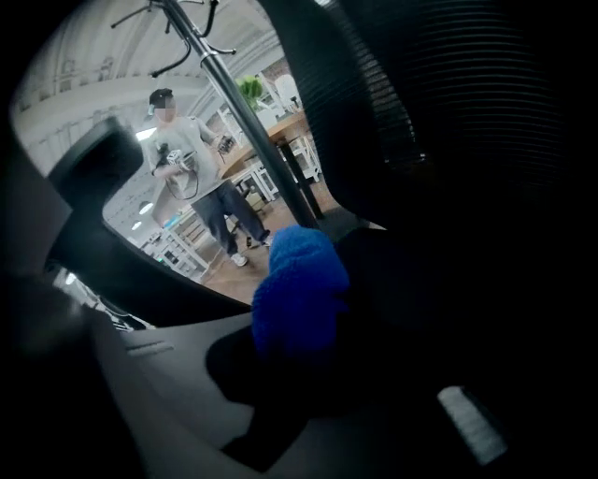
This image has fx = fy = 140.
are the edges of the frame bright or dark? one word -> Dark
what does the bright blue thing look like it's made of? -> soft, fuzzy fabric
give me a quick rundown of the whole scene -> Wide-angle, tilted view of an office-like room with tables and a wood-toned floor, partly blocked by dark chair parts up close. A person in a cap and light top stands in the background holding something, near a dark pole with hooks. A fuzzy blue item sits in the foreground.
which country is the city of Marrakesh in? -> Morocco
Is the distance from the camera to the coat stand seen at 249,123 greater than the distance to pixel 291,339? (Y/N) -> Y
